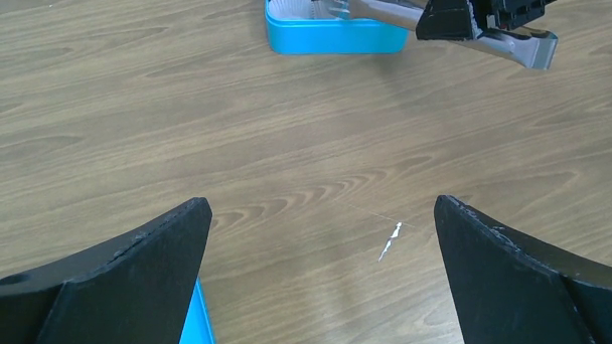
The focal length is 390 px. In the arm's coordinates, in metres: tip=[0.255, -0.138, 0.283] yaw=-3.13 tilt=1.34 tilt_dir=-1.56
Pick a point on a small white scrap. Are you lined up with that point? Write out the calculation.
Small white scrap: at (395, 234)
Spot straight below the gripper: (314, 297)
Gap right in the picture: about 0.087 m
Gap up in the picture: about 0.065 m
Picture right, in the arm's axes = (cos(yaw), sin(yaw)) = (cos(-3.13), sin(-3.13)) = (-1.000, -0.012)
Picture up, in the arm's axes = (-sin(yaw), cos(yaw)) = (0.012, -1.000)
Move = gap right * picture right + gap up * picture up = 0.087 * (-1.000, -0.012) + 0.065 * (0.012, -1.000) = (-0.086, -0.066) m
Target = tip + move = (0.255, -0.138) + (-0.086, -0.066) = (0.169, -0.204) m
Distance to move = sqrt((-0.086)^2 + (-0.066)^2) = 0.108 m
Lined up (within 0.02 m)? 0.108 >= 0.02, so no
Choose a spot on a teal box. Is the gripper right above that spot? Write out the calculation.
Teal box: at (292, 36)
Spot straight below the gripper: (314, 297)
Gap right in the picture: about -0.032 m
Gap up in the picture: about 0.301 m
Picture right, in the arm's axes = (cos(yaw), sin(yaw)) = (cos(-3.13), sin(-3.13)) = (-1.000, -0.012)
Picture up, in the arm's axes = (-sin(yaw), cos(yaw)) = (0.012, -1.000)
Move = gap right * picture right + gap up * picture up = -0.032 * (-1.000, -0.012) + 0.301 * (0.012, -1.000) = (0.036, -0.301) m
Target = tip + move = (0.255, -0.138) + (0.036, -0.301) = (0.291, -0.439) m
Distance to move = sqrt(0.036^2 + (-0.301)^2) = 0.303 m
Lined up (within 0.02 m)? 0.303 >= 0.02, so no
